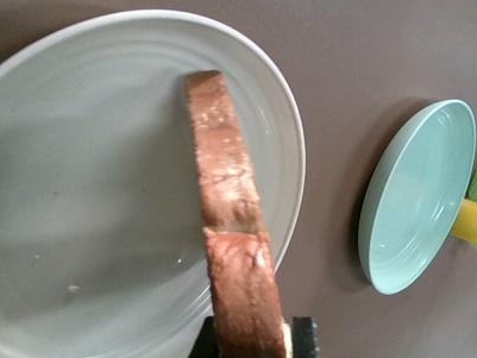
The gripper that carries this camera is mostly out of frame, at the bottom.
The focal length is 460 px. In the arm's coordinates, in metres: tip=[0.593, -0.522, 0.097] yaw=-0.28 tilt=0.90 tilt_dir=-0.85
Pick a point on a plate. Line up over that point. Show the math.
Plate: pixel (60, 237)
Where the gripper would land: (118, 231)
Error right in the image ≈ -0.025 m
Error up in the image ≈ 0.012 m
Image right, in the arm's axes = (cos(yaw), sin(yaw)) = (cos(-0.28), sin(-0.28)) = (0.961, -0.276)
Image up, in the arm's axes = (-sin(yaw), cos(yaw)) = (0.276, 0.961)
Move = error right × image right + error up × image up = -0.025 × (0.961, -0.276) + 0.012 × (0.276, 0.961) = (-0.021, 0.018) m
Target = tip + move = (0.593, -0.522) + (-0.021, 0.018) = (0.572, -0.504) m
Length of the move = √((-0.021)² + 0.018²) = 0.028 m
Lined up before the move (within 0.02 m)? 0.028 ≥ 0.02, so no
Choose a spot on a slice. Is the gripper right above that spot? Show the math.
Slice: pixel (232, 224)
Where the gripper would land: (118, 231)
Error right in the image ≈ 0.002 m
Error up in the image ≈ 0.046 m
Image right, in the arm's axes = (cos(yaw), sin(yaw)) = (cos(-0.28), sin(-0.28)) = (0.961, -0.276)
Image up, in the arm's axes = (-sin(yaw), cos(yaw)) = (0.276, 0.961)
Move = error right × image right + error up × image up = 0.002 × (0.961, -0.276) + 0.046 × (0.276, 0.961) = (0.015, 0.044) m
Target = tip + move = (0.593, -0.522) + (0.015, 0.044) = (0.608, -0.478) m
Length of the move = √(0.015² + 0.044²) = 0.046 m
Lined up (within 0.02 m)? 0.046 ≥ 0.02, so no
